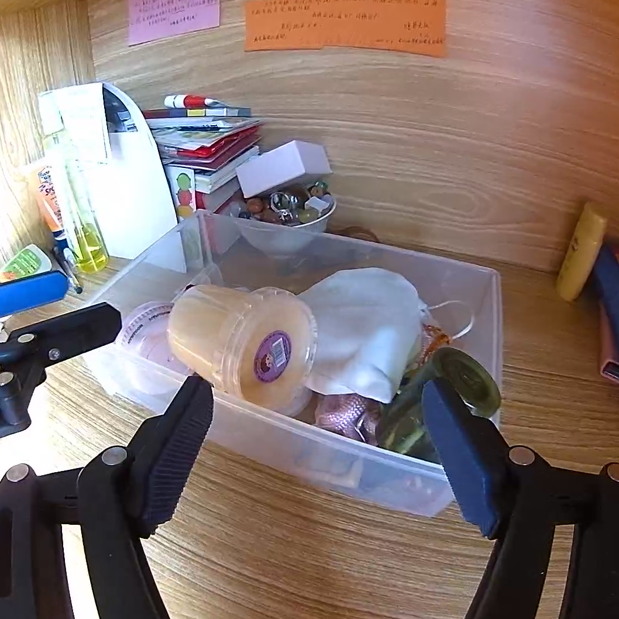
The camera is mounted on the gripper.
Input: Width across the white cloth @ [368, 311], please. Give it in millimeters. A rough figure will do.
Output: 58
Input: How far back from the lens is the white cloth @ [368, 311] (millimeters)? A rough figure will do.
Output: 201
